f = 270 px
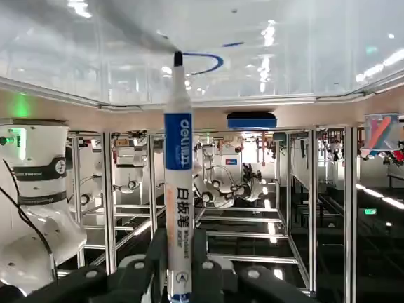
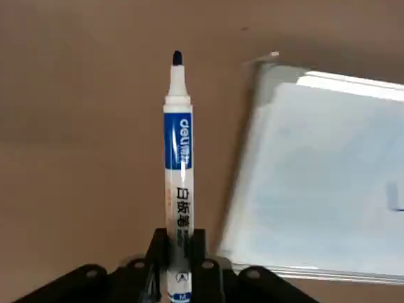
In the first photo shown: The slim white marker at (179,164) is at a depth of 5.0 inches.
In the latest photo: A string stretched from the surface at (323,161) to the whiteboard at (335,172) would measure 1.0 inches.
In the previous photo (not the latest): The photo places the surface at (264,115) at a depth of 24.1 inches.
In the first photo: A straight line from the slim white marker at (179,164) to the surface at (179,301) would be 2.8 inches long.
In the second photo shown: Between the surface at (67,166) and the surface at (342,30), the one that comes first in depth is the surface at (342,30).
